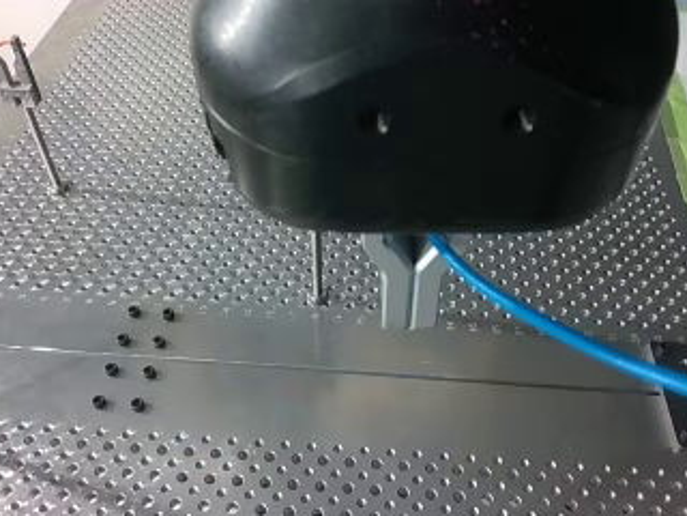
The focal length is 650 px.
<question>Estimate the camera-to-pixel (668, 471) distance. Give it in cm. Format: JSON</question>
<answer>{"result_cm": 47.9}</answer>
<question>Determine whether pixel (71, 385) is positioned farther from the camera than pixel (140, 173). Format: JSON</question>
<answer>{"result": false}</answer>
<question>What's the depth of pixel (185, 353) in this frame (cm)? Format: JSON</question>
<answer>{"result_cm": 54.9}</answer>
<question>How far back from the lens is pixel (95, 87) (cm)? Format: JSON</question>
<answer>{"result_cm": 81.5}</answer>
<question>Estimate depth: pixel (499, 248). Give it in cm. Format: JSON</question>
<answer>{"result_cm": 63.8}</answer>
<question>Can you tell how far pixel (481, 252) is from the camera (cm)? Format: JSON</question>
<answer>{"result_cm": 63.4}</answer>
